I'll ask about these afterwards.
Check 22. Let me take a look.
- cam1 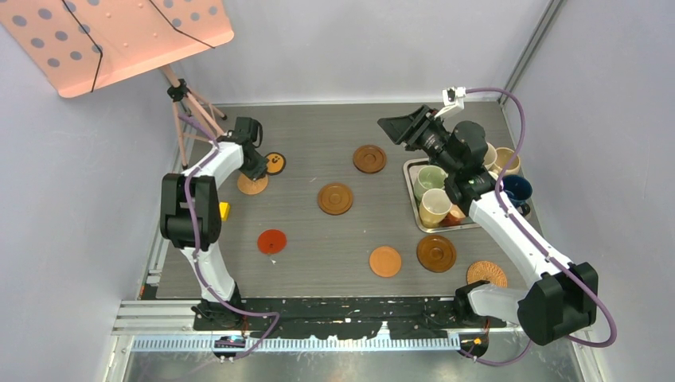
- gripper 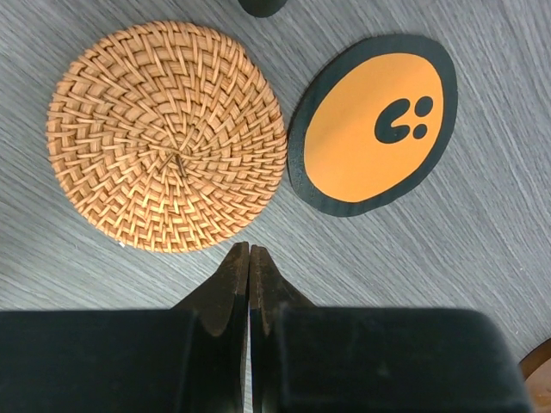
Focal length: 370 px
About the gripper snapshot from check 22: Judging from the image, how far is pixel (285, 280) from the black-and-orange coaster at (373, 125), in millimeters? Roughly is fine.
105 mm
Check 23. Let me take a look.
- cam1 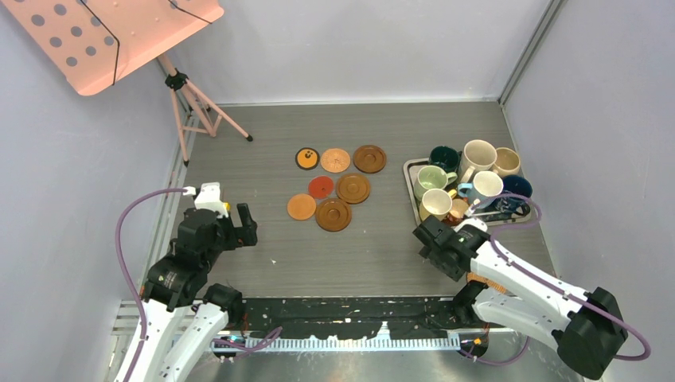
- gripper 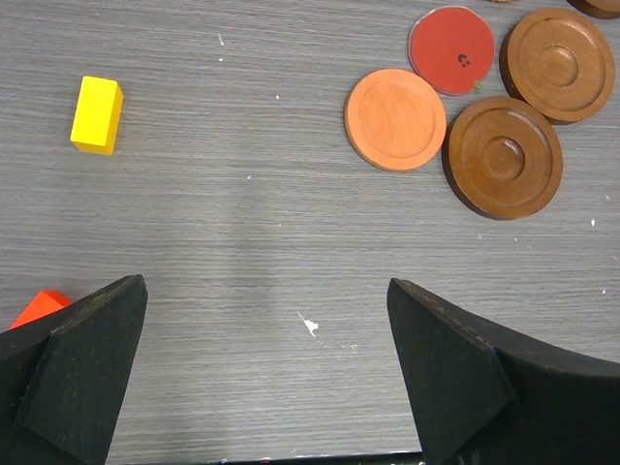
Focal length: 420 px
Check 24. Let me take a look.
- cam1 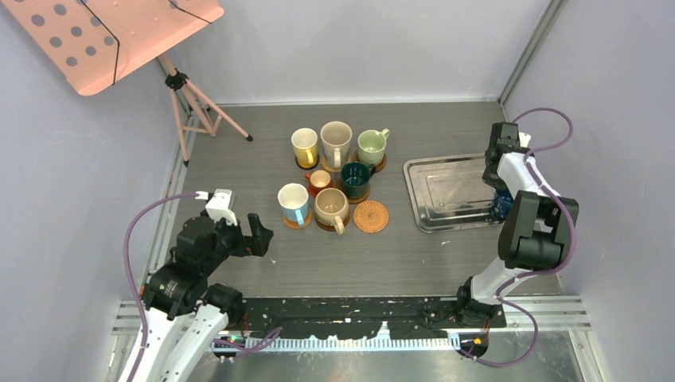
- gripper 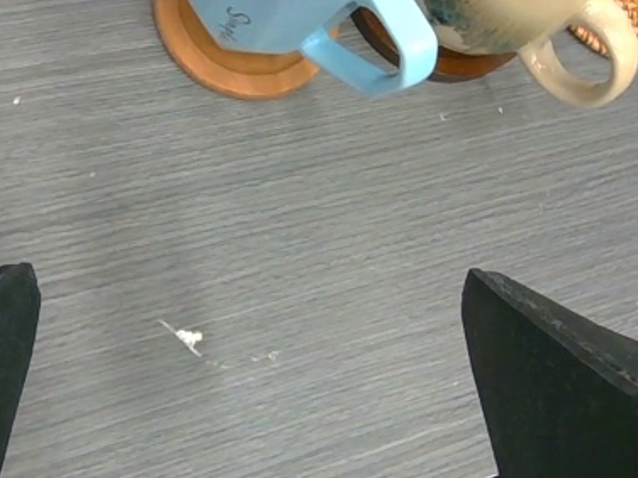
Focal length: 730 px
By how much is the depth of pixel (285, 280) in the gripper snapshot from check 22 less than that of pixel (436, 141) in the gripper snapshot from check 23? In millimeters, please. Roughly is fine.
265 mm
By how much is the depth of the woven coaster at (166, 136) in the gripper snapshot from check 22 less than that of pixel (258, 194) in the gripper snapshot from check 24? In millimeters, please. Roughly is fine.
186 mm
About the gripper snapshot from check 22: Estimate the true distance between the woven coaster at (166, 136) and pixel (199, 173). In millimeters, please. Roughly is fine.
21 mm
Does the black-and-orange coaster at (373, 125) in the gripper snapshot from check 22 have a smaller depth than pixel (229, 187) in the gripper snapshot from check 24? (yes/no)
Yes
